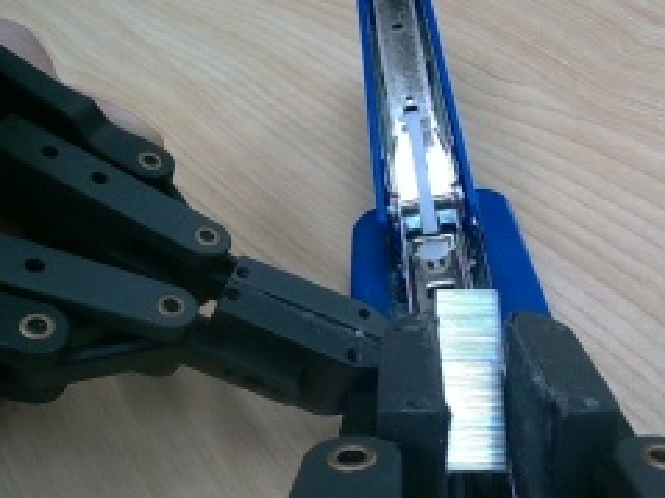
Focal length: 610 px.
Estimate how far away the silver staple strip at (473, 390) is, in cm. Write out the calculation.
Physical size ~ 3.0 cm
Opposite edges: (466, 291), (480, 471)
Size in pixels = sqrt((480 - 466)**2 + (471 - 291)**2) = 181 px
Depth = focal length * physical size / size in pixels = 610 * 3.0 / 181 = 10.1 cm
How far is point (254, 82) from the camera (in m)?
0.258
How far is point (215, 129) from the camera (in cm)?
24.1
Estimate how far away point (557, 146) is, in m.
0.206
